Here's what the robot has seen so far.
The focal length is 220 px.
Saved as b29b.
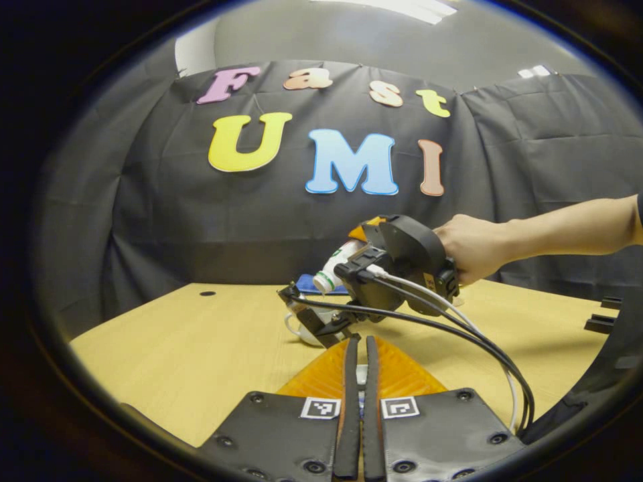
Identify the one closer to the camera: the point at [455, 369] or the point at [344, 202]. The point at [455, 369].
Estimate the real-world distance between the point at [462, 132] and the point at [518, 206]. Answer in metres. 0.587 metres.
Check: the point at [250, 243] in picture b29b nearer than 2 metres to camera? Yes.
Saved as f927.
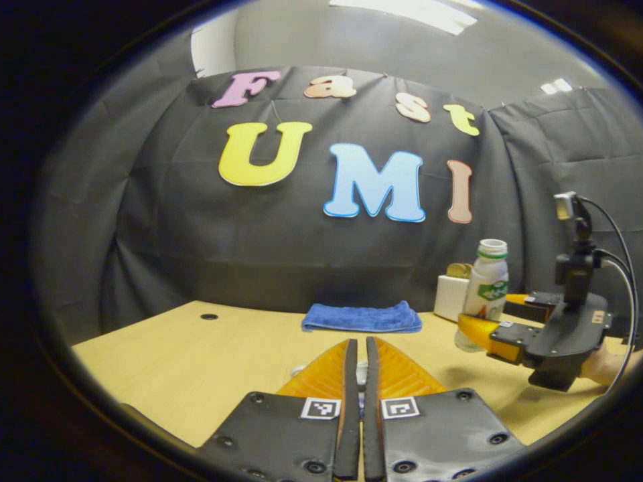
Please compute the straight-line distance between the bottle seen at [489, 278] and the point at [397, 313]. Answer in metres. 0.476 metres.
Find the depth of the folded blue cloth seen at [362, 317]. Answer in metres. 0.619 metres.
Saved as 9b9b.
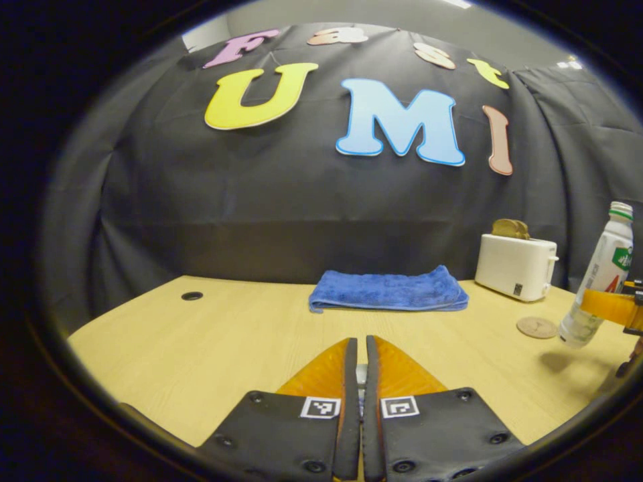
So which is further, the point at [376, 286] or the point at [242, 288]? The point at [242, 288].
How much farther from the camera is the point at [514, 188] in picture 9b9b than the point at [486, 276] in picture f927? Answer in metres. 0.304 metres.
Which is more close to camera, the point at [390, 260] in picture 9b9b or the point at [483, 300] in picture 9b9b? The point at [483, 300] in picture 9b9b.
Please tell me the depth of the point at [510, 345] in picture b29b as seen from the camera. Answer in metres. 0.234 metres.
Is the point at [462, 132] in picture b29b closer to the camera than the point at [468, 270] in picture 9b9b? No.
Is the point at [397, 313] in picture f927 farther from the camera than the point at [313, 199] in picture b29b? No.
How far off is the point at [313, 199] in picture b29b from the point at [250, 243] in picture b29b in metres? 0.312 metres.
